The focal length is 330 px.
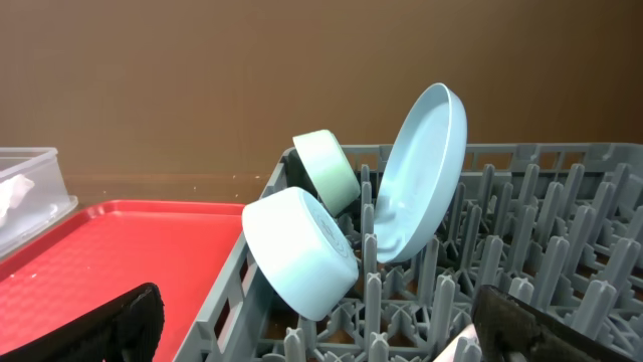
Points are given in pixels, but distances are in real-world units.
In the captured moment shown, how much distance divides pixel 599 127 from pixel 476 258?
15.64 inches

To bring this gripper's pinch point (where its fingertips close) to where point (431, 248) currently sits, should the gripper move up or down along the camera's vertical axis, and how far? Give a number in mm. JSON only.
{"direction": "down", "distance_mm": 28}

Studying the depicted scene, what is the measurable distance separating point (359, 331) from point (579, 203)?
0.369 metres

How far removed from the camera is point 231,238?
447mm

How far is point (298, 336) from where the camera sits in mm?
205

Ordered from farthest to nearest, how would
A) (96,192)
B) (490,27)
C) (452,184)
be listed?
1. (96,192)
2. (490,27)
3. (452,184)

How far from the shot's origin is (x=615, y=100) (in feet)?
1.733

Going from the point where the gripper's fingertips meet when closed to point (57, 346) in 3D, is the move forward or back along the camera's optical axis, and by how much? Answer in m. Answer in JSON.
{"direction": "back", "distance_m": 0.036}

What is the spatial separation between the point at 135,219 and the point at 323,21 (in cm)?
43.3

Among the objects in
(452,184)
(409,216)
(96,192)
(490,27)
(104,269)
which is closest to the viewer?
(452,184)

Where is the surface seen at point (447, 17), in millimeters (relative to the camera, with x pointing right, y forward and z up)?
(202, 505, 254)

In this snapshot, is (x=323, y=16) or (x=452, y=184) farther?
(x=323, y=16)

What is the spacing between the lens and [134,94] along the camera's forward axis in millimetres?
610

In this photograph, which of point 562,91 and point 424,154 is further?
point 562,91

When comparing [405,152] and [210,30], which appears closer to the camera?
[405,152]

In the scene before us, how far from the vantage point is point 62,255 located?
1.407ft

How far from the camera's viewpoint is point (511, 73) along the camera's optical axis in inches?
20.84

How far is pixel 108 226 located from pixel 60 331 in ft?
1.649

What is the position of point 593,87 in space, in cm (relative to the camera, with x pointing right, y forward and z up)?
(44.7, 52.5, 15.0)

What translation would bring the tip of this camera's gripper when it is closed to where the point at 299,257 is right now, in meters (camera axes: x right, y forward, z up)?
(-0.013, 0.142, -0.022)

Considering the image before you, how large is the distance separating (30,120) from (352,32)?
66.2cm

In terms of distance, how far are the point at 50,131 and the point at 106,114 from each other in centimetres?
14.0

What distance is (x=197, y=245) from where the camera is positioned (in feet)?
1.431

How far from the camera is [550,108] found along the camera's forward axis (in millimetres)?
544

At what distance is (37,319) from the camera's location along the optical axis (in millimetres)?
333

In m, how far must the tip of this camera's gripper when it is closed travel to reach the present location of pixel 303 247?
0.145

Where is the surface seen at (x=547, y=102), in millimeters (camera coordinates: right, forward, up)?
(383, 541, 131)
